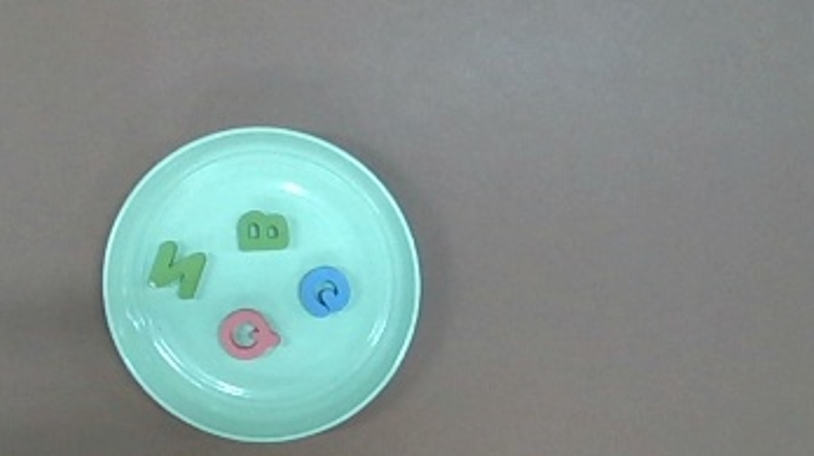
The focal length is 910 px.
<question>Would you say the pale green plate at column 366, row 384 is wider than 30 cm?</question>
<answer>no</answer>
